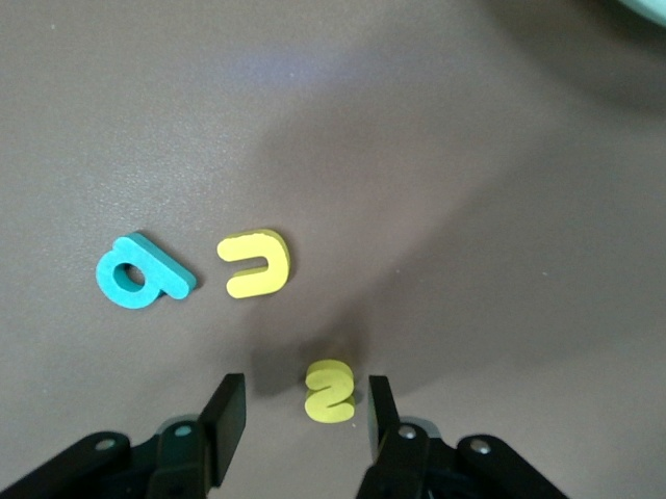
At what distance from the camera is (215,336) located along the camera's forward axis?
6.41 inches

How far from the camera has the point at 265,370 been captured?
6.56 inches

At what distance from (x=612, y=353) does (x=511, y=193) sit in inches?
3.25

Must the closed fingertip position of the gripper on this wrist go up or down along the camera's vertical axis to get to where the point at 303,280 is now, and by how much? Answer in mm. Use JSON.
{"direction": "up", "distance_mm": 48}

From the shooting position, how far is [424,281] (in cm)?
15.7

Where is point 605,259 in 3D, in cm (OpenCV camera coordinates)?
(10.5, 0.3, 15.5)

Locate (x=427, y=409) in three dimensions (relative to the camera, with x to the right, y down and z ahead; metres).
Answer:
(0.039, 0.067, 0.171)

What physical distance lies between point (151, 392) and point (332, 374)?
78 mm

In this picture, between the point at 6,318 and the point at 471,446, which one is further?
the point at 6,318

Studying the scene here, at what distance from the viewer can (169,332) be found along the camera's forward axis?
0.533 feet

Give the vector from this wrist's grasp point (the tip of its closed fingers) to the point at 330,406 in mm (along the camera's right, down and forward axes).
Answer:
(9, 5, 2)

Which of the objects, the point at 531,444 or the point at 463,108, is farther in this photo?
the point at 531,444

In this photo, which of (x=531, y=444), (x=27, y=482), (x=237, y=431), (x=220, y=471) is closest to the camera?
(x=27, y=482)

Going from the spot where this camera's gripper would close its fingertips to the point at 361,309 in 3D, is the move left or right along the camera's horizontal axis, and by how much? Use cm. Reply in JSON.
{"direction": "right", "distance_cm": 2.1}

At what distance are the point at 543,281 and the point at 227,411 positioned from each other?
12.7 centimetres

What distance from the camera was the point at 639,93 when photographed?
5.49 inches

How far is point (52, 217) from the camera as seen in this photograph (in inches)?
5.95

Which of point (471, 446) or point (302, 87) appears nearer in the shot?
point (471, 446)

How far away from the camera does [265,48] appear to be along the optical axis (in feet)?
0.450

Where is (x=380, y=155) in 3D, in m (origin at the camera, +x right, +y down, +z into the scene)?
(0.016, -0.035, 0.146)

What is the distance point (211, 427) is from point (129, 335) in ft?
0.214

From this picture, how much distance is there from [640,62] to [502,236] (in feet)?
0.242

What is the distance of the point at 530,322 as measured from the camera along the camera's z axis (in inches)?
6.37

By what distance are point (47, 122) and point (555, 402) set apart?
0.748 ft

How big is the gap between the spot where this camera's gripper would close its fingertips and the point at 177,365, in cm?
5.6

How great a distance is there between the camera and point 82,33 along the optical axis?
13.6 cm

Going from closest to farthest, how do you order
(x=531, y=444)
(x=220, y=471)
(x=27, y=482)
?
1. (x=27, y=482)
2. (x=220, y=471)
3. (x=531, y=444)
